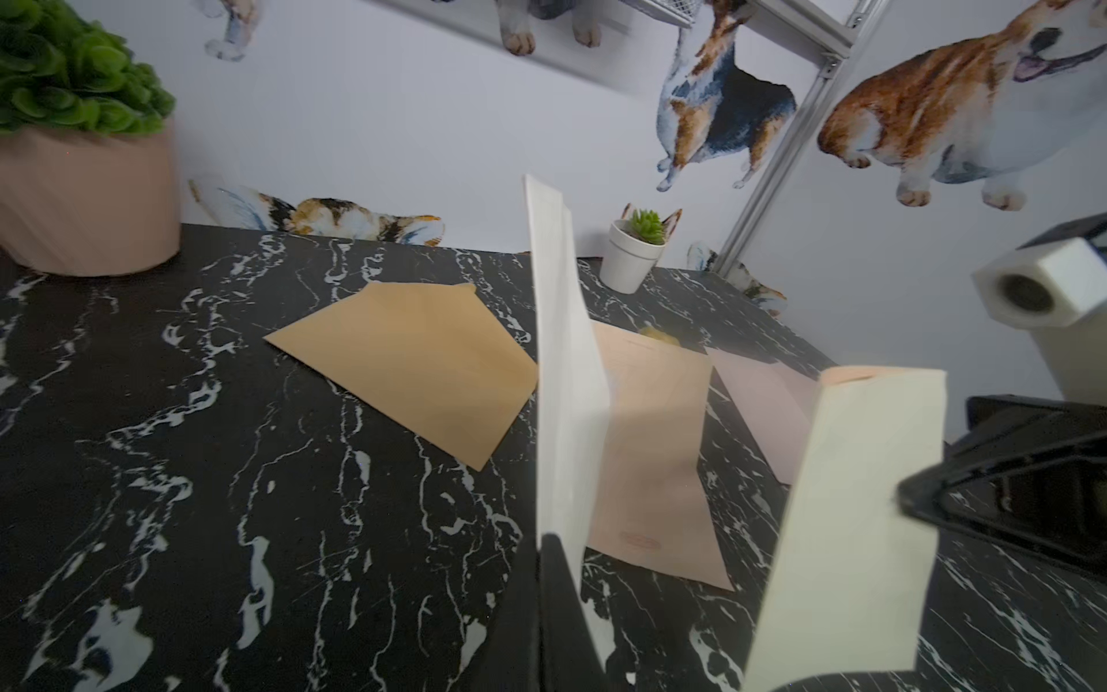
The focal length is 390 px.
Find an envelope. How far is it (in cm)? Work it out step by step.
Pixel: (413, 344)
Opposite edges: (346, 298), (521, 408)
Size in the image = √((521 − 346)² + (408 − 298)²) = 207 px
True size ≈ 21.3 cm
Distance = focal length × true size / size in the image = 390 × 21.3 / 207 = 40.1 cm
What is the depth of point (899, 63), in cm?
60.7
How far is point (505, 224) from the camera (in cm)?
61.3
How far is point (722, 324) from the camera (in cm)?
63.8
